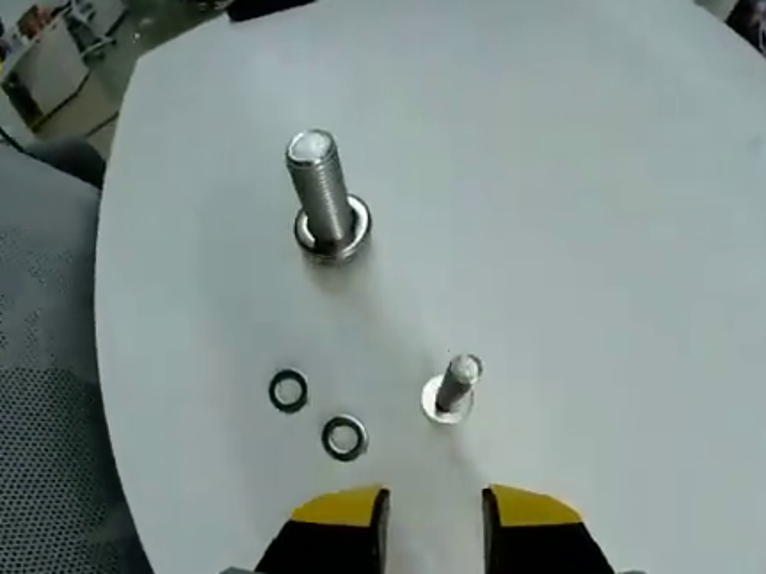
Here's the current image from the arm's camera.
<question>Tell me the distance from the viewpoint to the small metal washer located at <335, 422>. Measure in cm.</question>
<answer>15 centimetres</answer>
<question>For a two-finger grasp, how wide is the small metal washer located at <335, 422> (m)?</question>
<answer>0.02 metres</answer>
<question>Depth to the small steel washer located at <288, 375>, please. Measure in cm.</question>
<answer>16 centimetres</answer>
